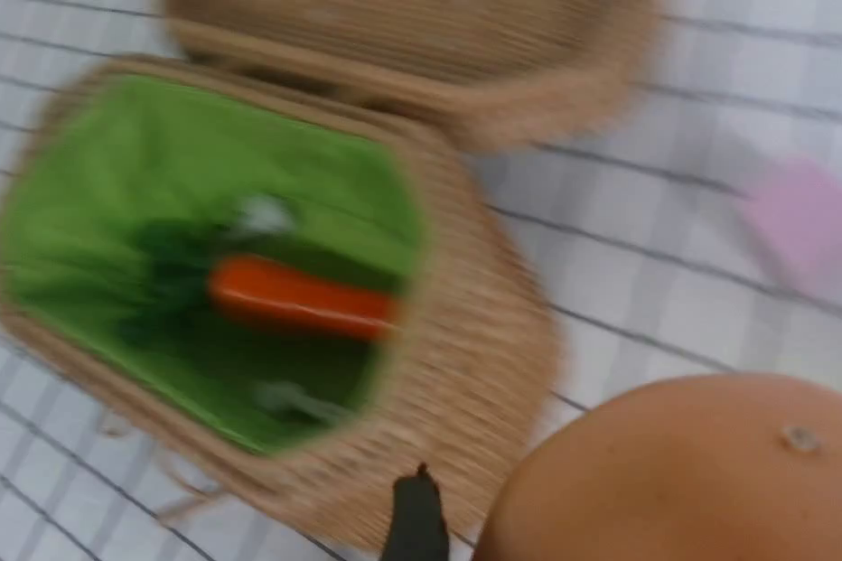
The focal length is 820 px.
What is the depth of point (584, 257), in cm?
41.0
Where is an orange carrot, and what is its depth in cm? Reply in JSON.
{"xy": [263, 292], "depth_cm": 45.8}
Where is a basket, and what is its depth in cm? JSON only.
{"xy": [448, 416], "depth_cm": 34.8}
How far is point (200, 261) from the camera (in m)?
0.500
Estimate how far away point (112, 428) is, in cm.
53.0
